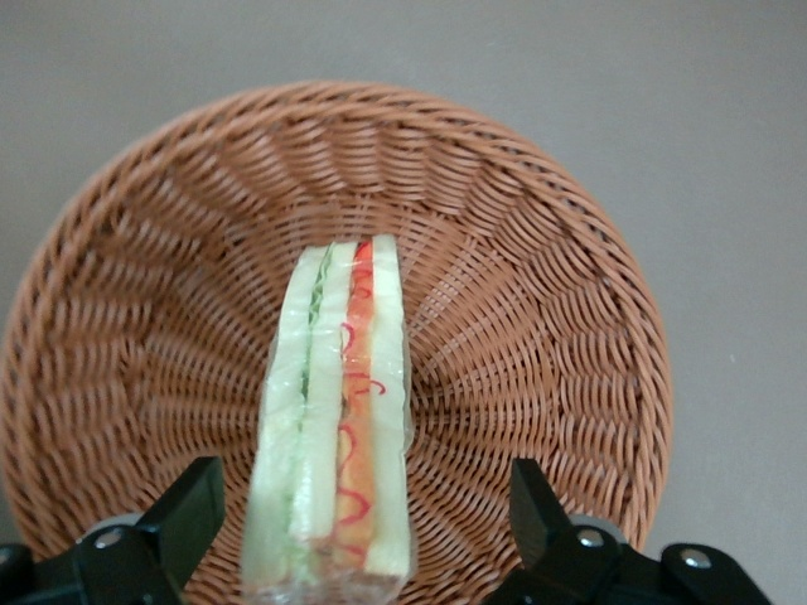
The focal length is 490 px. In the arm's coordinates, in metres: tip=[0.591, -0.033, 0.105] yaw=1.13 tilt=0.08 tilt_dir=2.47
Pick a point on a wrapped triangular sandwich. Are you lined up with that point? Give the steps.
Wrapped triangular sandwich: at (339, 416)
Going straight down, the gripper lands at: (370, 465)
Offset right in the picture: about -0.010 m
Offset up in the picture: about 0.017 m
Picture right, in the arm's axes = (cos(yaw), sin(yaw)) = (cos(1.13), sin(1.13)) = (0.427, 0.904)
Picture up, in the arm's axes = (-sin(yaw), cos(yaw)) = (-0.904, 0.427)
Move = offset right * picture right + offset up * picture up = -0.010 * (0.427, 0.904) + 0.017 * (-0.904, 0.427) = (-0.020, -0.002) m
Target = tip + move = (0.591, -0.033) + (-0.020, -0.002) = (0.571, -0.035) m
Distance to move = sqrt((-0.020)^2 + (-0.002)^2) = 0.02010 m
Lined up (within 0.02 m)? 0.02010 >= 0.02, so no
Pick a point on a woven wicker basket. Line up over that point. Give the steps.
Woven wicker basket: at (528, 290)
Going straight down, the gripper lands at: (370, 465)
Offset right in the picture: about 0.077 m
Offset up in the picture: about 0.053 m
Picture right, in the arm's axes = (cos(yaw), sin(yaw)) = (cos(1.13), sin(1.13)) = (0.427, 0.904)
Picture up, in the arm's axes = (-sin(yaw), cos(yaw)) = (-0.904, 0.427)
Move = offset right * picture right + offset up * picture up = 0.077 * (0.427, 0.904) + 0.053 * (-0.904, 0.427) = (-0.015, 0.092) m
Target = tip + move = (0.591, -0.033) + (-0.015, 0.092) = (0.576, 0.059) m
Distance to move = sqrt((-0.015)^2 + 0.092^2) = 0.093 m
Already lined up (within 0.02 m)? 0.093 >= 0.02, so no
